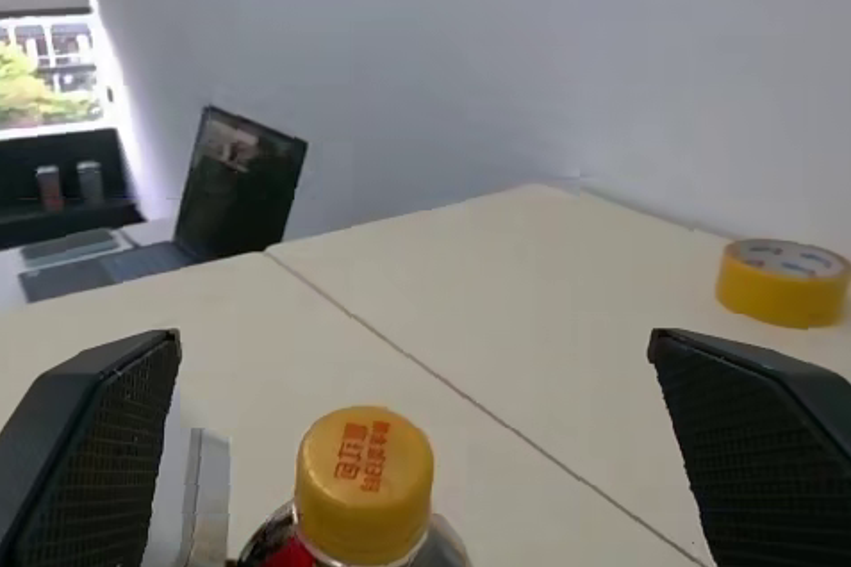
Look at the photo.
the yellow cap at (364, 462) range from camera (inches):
6
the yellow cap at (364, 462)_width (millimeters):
28
